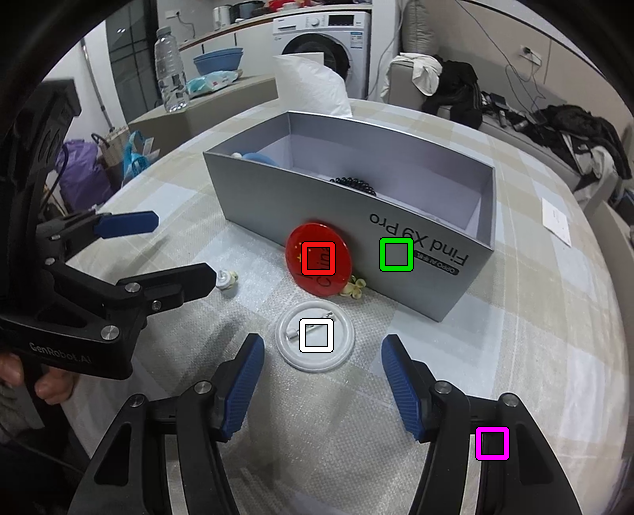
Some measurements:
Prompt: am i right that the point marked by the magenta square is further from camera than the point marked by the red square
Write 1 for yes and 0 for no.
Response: 0

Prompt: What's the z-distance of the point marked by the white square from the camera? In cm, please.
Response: 12.8 cm

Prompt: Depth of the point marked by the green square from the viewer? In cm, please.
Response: 11.3 cm

